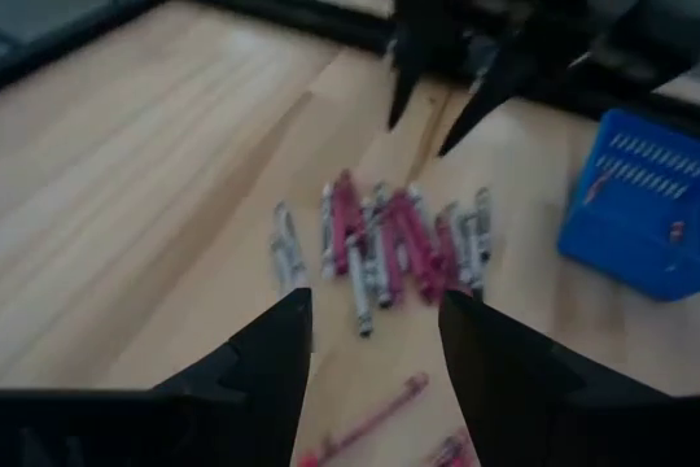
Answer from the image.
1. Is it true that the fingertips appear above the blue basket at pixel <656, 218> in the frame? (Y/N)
N
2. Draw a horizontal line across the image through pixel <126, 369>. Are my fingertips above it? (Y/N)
Y
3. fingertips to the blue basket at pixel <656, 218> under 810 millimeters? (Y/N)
Y
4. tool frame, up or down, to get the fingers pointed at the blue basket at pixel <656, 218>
down
